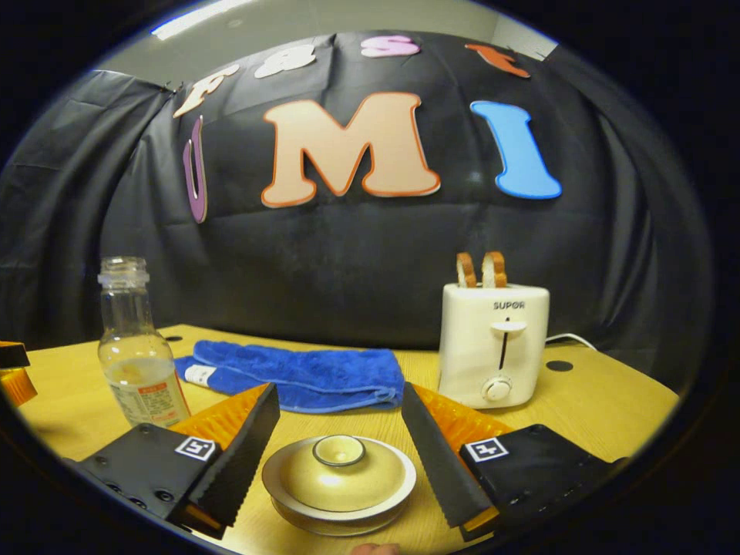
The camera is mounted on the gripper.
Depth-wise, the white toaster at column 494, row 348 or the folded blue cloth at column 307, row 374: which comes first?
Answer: The white toaster.
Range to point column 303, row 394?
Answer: 0.282 m.
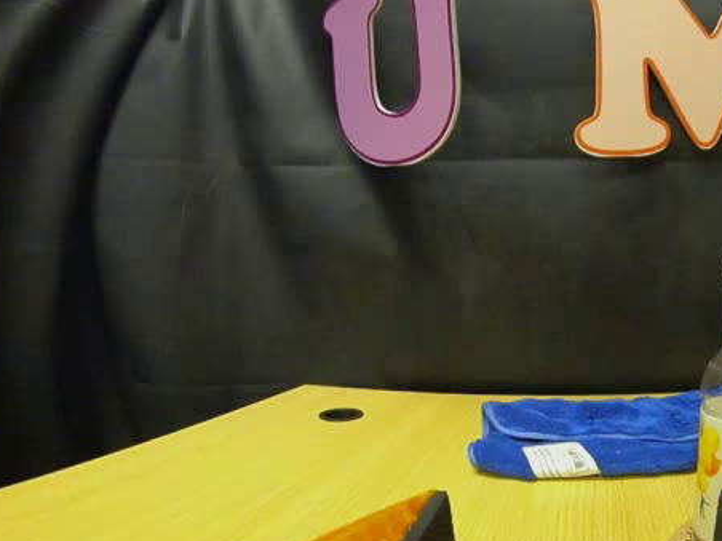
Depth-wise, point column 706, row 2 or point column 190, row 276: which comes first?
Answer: Point column 706, row 2.
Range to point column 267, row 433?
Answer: 0.524 m.
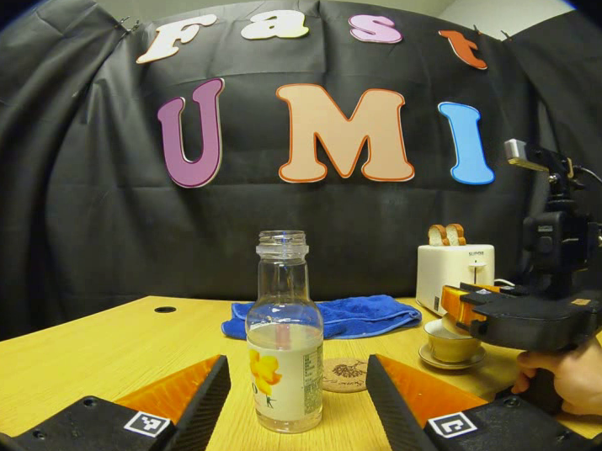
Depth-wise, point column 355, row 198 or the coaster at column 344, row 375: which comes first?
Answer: The coaster at column 344, row 375.
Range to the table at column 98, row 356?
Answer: 0.303 m.
